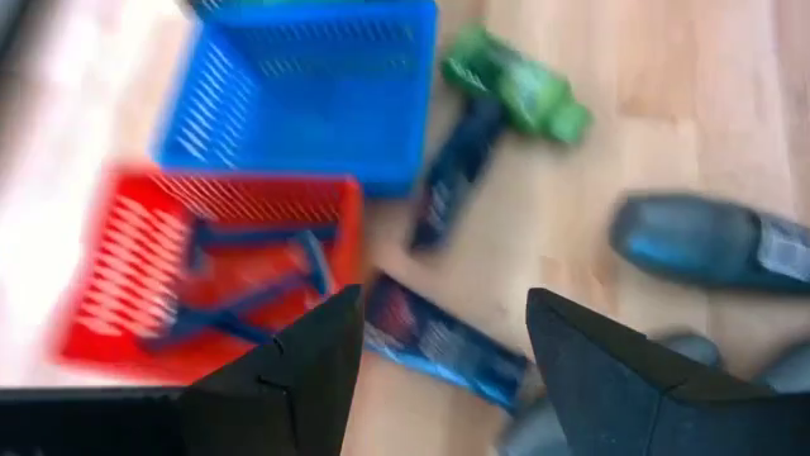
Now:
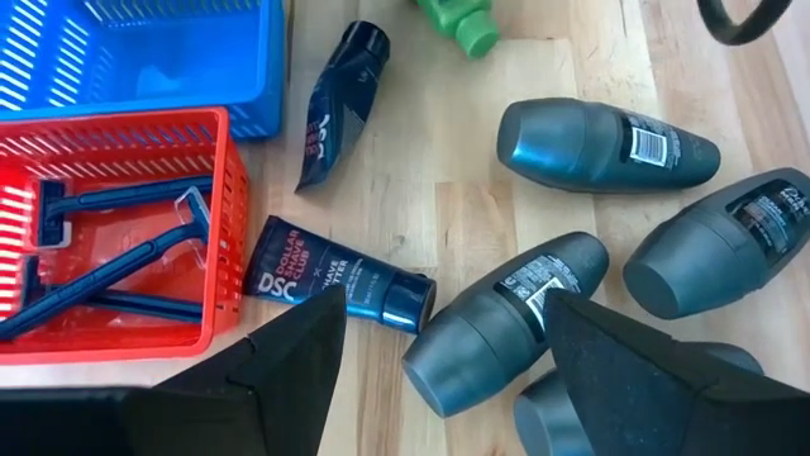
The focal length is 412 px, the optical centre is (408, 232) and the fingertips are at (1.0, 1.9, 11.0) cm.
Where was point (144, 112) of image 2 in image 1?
[293, 176]
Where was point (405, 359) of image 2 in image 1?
[501, 440]
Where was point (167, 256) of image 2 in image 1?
[285, 297]
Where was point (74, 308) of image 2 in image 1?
[204, 332]
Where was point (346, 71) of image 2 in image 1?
[466, 144]
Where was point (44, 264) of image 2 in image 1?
[188, 289]
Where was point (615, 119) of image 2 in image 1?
[746, 222]
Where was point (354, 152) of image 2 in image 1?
[462, 217]
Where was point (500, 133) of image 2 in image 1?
[614, 219]
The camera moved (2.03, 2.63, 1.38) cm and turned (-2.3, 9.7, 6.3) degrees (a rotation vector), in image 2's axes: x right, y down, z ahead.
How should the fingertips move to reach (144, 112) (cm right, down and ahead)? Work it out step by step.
Same point in image 1: (293, 176)
Lens distortion: small
Corrected for the turn = (293, 176) rotated by (2.3, -9.7, -6.3) degrees = (205, 173)
Disparity in x = 205 − 144 = 61 px
Pixels from centre = 205 − 408 = -203 px
Depth = (focal length × move right − pixels from centre × move ahead) ÷ disparity = (412 × 2.03 − (-203) × 1.38) ÷ 61 = (836.36 − (-280.14)) ÷ 61 = 1116.5 ÷ 61 = 18.3 cm
Right of the camera = (x − centre x) × depth ÷ focal length = (144 − 408) × 18.3 ÷ 412 = -11.7 cm
Down from the camera = (y − centre y) × depth ÷ focal length = (112 − 232) × 18.3 ÷ 412 = -5.3 cm
Offset = (right, down, depth) − fingertips = (-11.7, -5.3, 18.3) − (1.0, 1.9, 11.0) = (-12.7, -7.2, 7.3) cm
Between the fingers? no
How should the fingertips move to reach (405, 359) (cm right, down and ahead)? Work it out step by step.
Same point in image 1: (501, 440)
Lens distortion: small
Corrected for the turn = (501, 440) rotated by (2.3, -9.7, -6.3) degrees = (449, 407)
Disparity in y = 407 − 359 = 48 px
Pixels from centre = 407 − 232 = 175 px
Depth = (focal length × move down − pixels from centre × move ahead) ÷ disparity = (412 × 2.63 − 175 × 1.38) ÷ 48 = (1083.56 − 241.5) ÷ 48 = 842.06 ÷ 48 = 17.5 cm
Right of the camera = (x − centre x) × depth ÷ focal length = (405 − 408) × 17.5 ÷ 412 = -0.1 cm
Down from the camera = (y − centre y) × depth ÷ focal length = (359 − 232) × 17.5 ÷ 412 = 5.4 cm
Offset = (right, down, depth) − fingertips = (-0.1, 5.4, 17.5) − (1.0, 1.9, 11.0) = (-1.1, 3.5, 6.5) cm
Between the fingers? no
